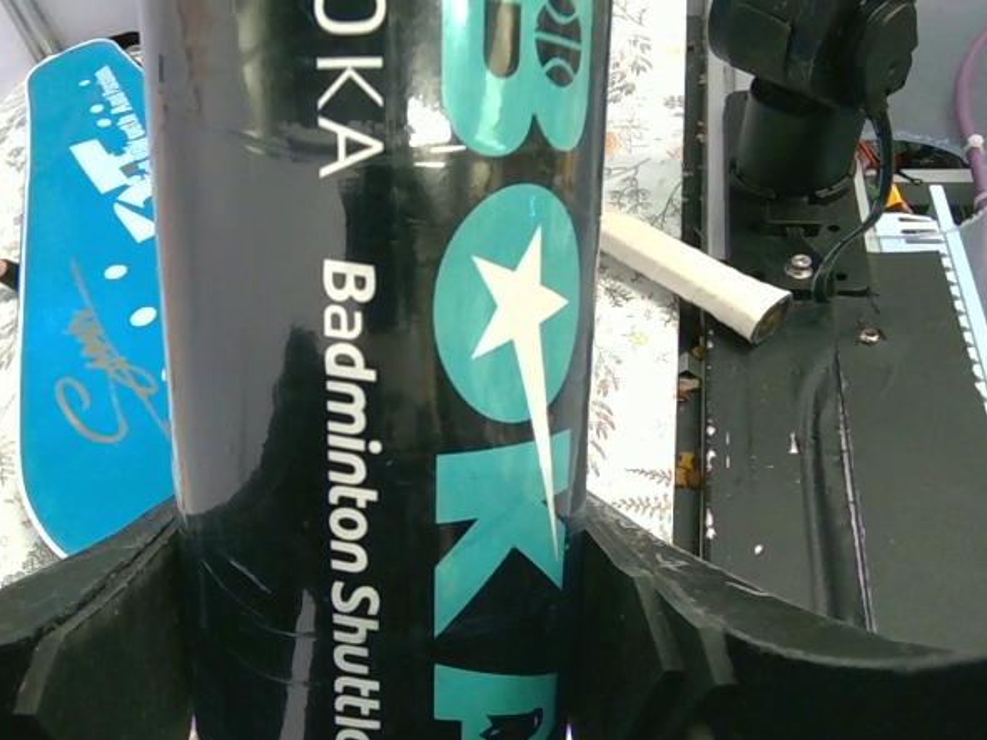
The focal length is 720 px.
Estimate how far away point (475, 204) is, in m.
0.077
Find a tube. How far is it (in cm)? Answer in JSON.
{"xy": [376, 137], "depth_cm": 7.3}
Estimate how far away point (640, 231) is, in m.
0.411
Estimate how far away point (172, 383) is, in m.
0.096
